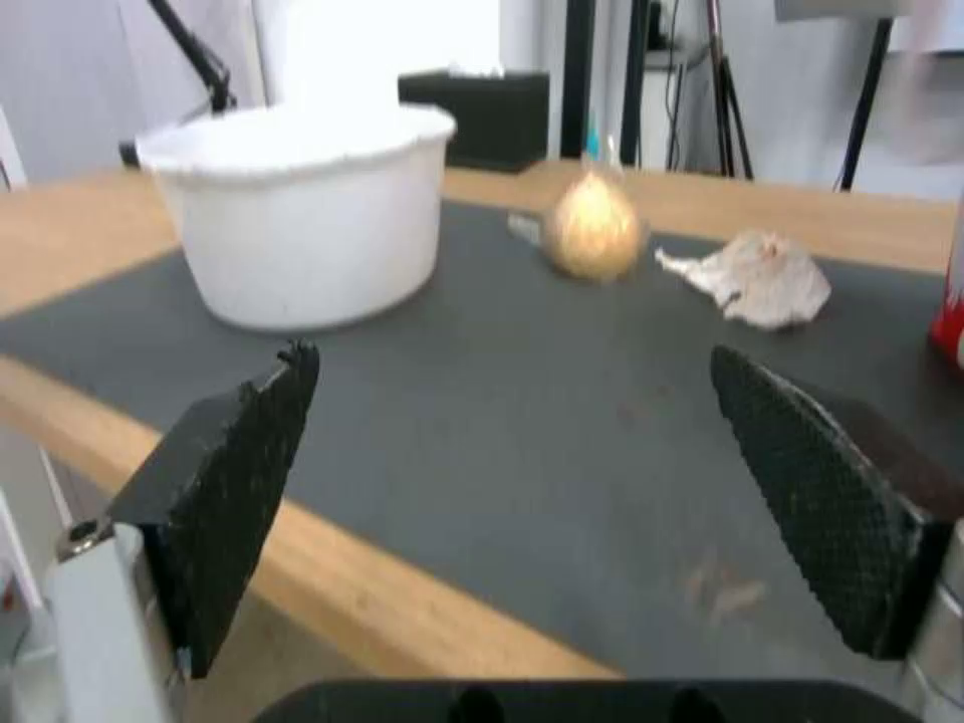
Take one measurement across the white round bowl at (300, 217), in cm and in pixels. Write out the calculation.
Actual size ~ 18.2 cm
Endpoints: (172, 217), (438, 217)
Size in the image = 438 - 172 = 266 px
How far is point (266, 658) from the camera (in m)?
1.092
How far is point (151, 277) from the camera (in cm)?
44.0
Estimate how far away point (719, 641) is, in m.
0.179
